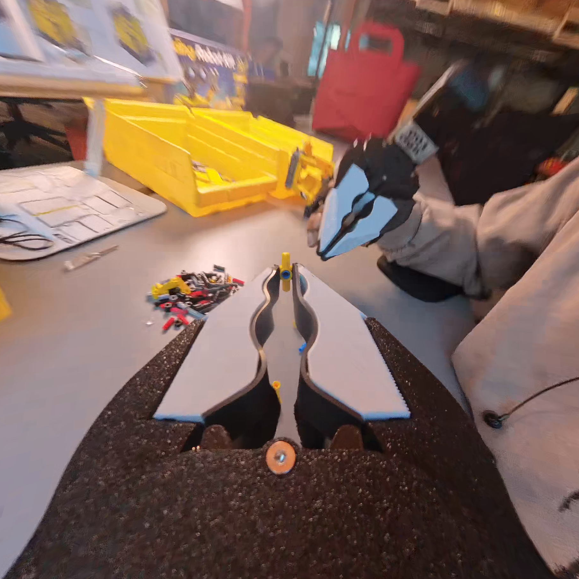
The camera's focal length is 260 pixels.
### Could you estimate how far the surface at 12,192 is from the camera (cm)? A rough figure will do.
32 cm.

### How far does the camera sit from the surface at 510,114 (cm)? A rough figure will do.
109 cm.

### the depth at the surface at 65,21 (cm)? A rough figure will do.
27 cm.

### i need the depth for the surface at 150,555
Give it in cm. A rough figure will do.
4 cm.

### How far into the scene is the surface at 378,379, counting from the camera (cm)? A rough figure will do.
7 cm.

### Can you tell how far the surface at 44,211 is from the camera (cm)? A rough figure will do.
33 cm.

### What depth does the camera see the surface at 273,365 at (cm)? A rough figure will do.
25 cm.

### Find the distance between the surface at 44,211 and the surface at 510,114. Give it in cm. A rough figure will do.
157 cm.

